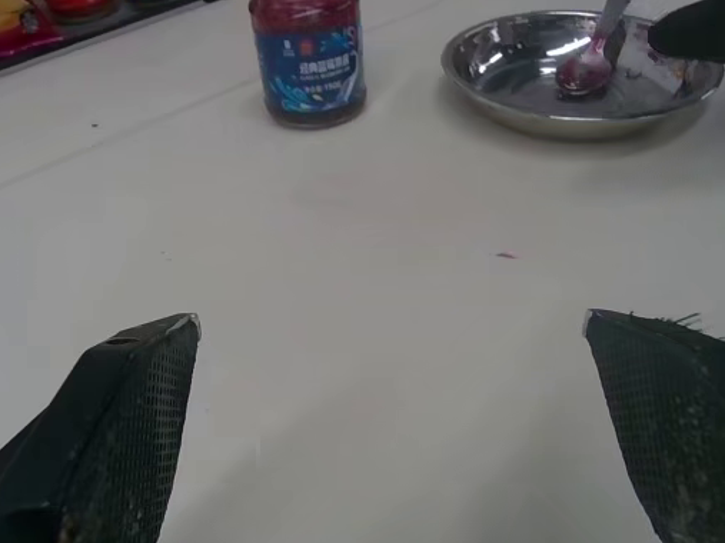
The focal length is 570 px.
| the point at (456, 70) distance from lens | 32 cm |
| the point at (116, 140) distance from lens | 33 cm |
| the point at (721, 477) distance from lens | 7 cm |
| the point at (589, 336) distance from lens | 10 cm |
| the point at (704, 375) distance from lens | 7 cm |
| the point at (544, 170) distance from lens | 27 cm |
